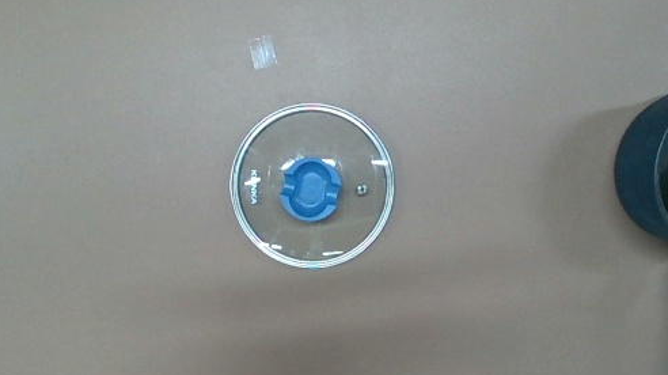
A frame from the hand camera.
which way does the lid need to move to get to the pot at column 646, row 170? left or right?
right

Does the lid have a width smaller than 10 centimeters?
no

